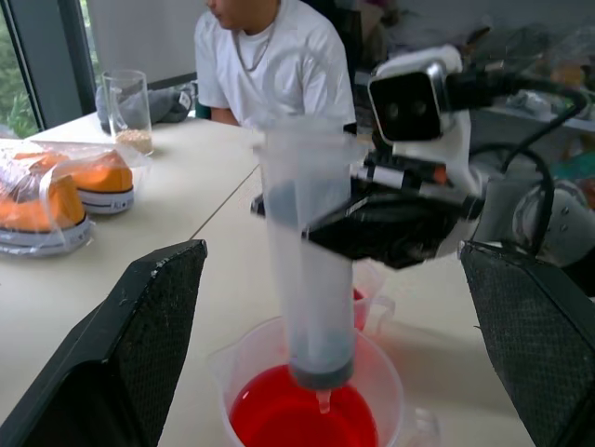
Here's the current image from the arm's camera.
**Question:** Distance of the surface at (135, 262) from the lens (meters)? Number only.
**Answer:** 0.08

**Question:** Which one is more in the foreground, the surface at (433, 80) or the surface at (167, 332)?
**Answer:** surface at (167, 332)

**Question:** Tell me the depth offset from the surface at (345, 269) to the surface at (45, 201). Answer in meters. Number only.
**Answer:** 0.19

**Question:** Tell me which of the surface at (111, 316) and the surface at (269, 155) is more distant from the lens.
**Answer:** surface at (269, 155)

